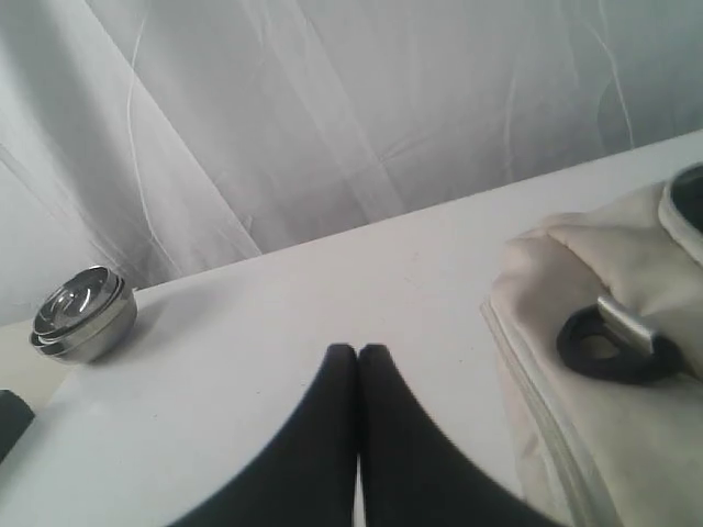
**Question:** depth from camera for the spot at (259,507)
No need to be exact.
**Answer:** 62 mm

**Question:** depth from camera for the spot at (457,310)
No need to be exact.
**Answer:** 538 mm

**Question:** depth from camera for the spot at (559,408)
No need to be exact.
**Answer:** 172 mm

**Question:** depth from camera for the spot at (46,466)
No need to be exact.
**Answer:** 587 mm

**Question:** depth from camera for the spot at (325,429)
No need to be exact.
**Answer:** 82 mm

